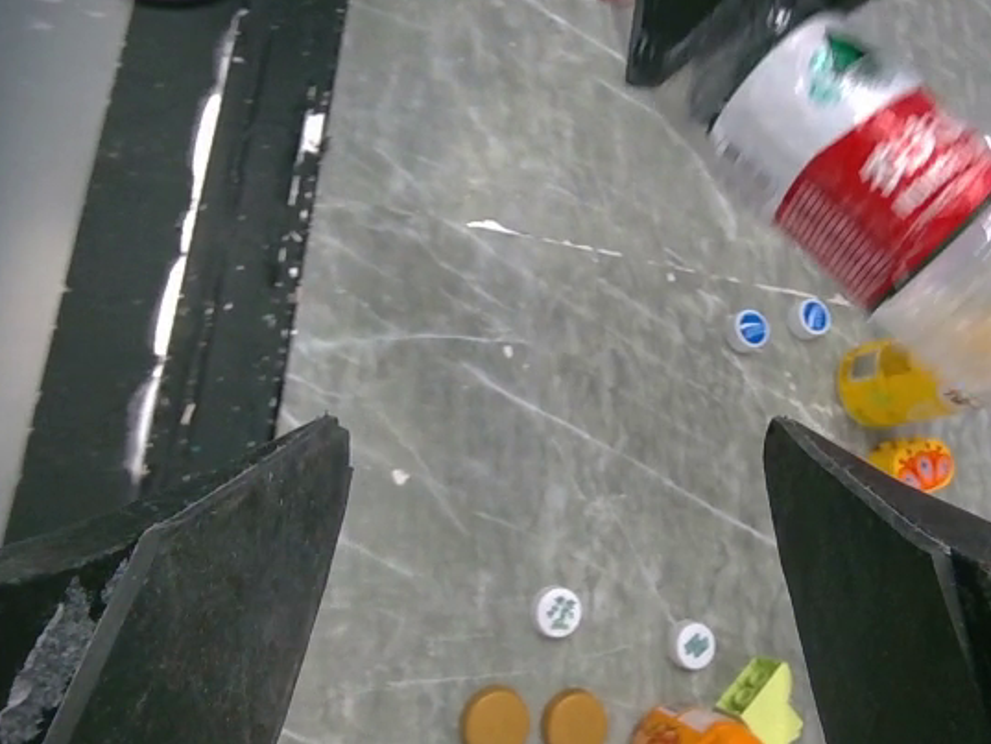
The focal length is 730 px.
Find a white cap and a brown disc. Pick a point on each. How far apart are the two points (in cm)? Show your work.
White cap: at (691, 639), depth: about 47.3 cm
Brown disc: at (573, 717), depth: about 43.3 cm
Offset across the image: about 8.3 cm
Depth offset = 47.3 - 43.3 = 4.0 cm
Straight-line distance = sqrt(offset across the image^2 + depth offset^2) = sqrt(8.3^2 + 4.0^2) = 9.2 cm
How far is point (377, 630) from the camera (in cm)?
41.2
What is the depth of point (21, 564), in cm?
7.7
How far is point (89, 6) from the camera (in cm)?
42.5
